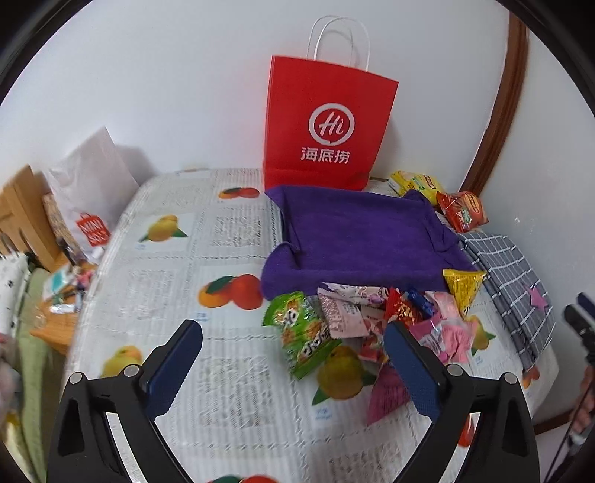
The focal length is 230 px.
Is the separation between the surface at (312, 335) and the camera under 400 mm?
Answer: Yes.
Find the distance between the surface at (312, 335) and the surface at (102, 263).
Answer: 34.2 cm.
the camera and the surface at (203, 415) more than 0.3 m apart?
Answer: No.
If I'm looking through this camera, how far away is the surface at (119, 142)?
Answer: 38.3 cm.
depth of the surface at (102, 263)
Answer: 27.5 cm.
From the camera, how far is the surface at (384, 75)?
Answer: 36.5 cm.
